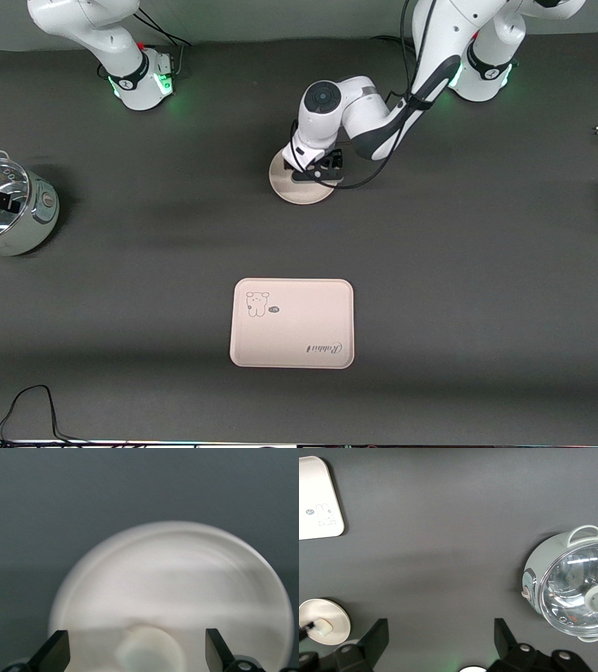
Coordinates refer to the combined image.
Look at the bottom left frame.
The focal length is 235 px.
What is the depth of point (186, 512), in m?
0.198
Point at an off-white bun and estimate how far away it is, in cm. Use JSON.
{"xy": [150, 659], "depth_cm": 22.1}
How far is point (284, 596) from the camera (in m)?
0.216
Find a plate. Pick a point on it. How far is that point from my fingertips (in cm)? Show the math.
Where the fingertips would meet: pixel (138, 644), depth ≈ 16.4 cm
Plate: pixel (199, 572), depth ≈ 20.8 cm
Ahead = object depth - fingertip depth = 20.8 - 16.4 = 4.4 cm
Right of the fingertips ≈ 5.2 cm
Down from the fingertips ≈ -4.8 cm
Total distance = √(ahead² + right² + down²) = √(4.4² + 5.2² + (-4.8)²) = 8.3 cm
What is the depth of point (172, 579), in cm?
20.8
